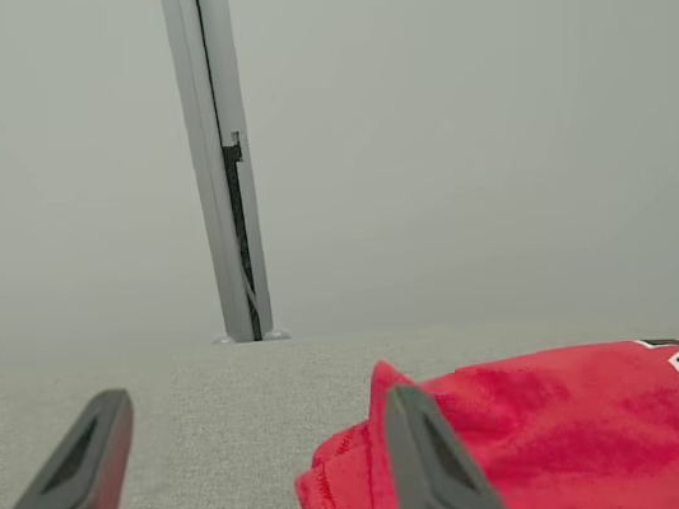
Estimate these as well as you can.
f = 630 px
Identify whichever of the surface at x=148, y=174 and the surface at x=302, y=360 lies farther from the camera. The surface at x=148, y=174
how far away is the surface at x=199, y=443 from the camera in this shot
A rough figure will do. 37 centimeters
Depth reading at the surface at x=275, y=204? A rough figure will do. 76 centimeters
